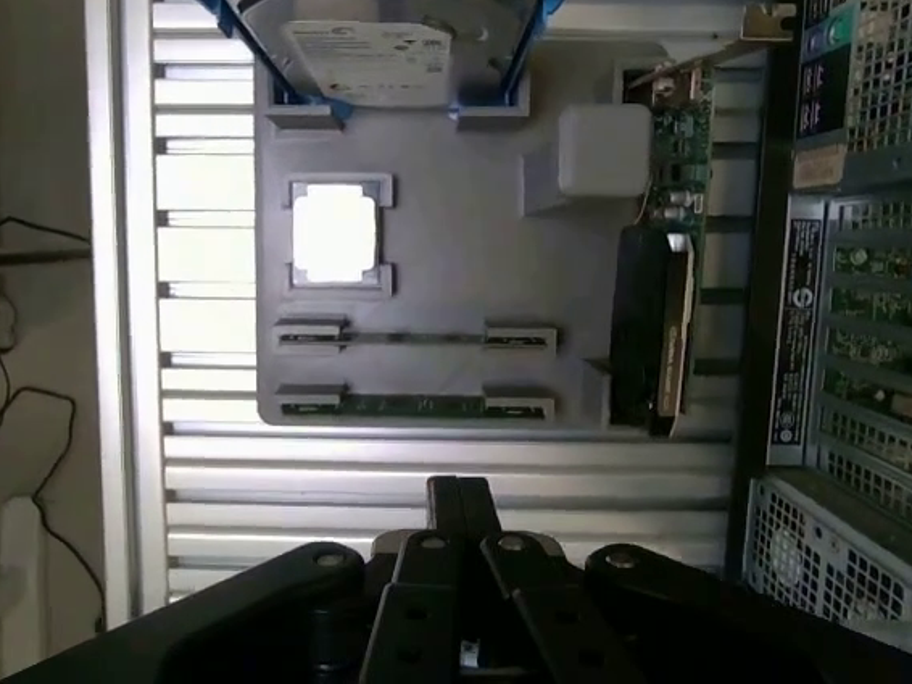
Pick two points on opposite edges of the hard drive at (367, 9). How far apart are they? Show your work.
Actual size ≈ 11.3 cm
Opposite edges: (201, 1), (545, 19)
Apparent size = √((545 − 201)² + (19 − 1)²) = 344 px
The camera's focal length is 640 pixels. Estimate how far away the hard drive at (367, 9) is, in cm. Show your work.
Depth = focal length × actual size / apparent size = 640 × 11.3 / 344 = 21.0 cm
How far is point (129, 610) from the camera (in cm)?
36.9
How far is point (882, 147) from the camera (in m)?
0.26
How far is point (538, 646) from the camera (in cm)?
7.8
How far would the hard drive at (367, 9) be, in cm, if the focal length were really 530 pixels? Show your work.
Depth = focal length × actual size / apparent size = 530 × 11.3 / 344 = 17.4 cm
